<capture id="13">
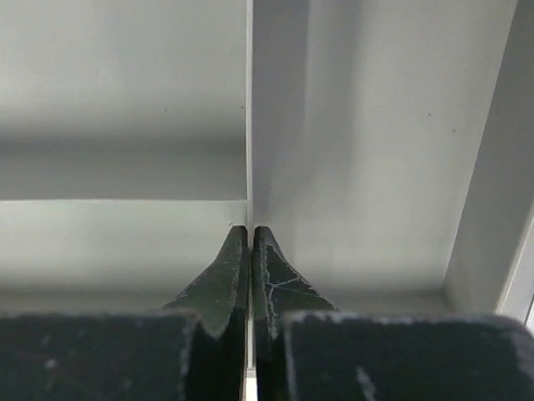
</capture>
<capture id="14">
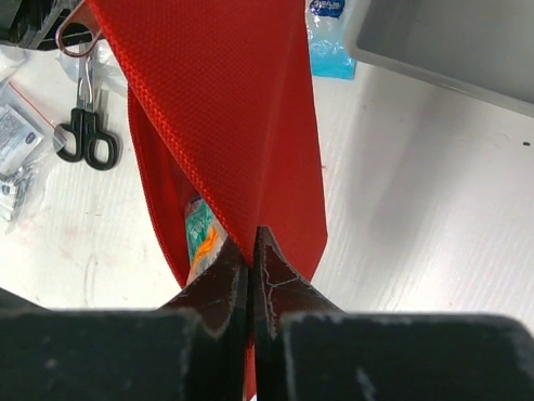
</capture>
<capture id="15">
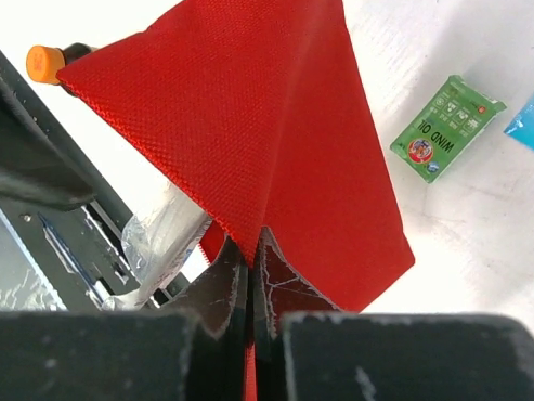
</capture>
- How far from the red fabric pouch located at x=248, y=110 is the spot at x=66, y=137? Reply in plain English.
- Approximately 403 millimeters.
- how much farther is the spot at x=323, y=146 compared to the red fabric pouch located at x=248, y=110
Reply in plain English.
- The spot at x=323, y=146 is farther by 55 millimeters.
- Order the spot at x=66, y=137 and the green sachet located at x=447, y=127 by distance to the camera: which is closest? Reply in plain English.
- The closer one is the green sachet located at x=447, y=127.
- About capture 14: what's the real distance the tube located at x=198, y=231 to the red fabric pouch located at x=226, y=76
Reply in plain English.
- Around 90 millimeters, point to point.
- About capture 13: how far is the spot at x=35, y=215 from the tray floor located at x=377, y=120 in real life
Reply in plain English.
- It's about 143 millimeters.
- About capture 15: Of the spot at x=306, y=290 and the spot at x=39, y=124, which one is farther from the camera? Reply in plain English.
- The spot at x=39, y=124 is further.
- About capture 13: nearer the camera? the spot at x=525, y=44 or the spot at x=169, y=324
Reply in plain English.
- That's the spot at x=169, y=324.
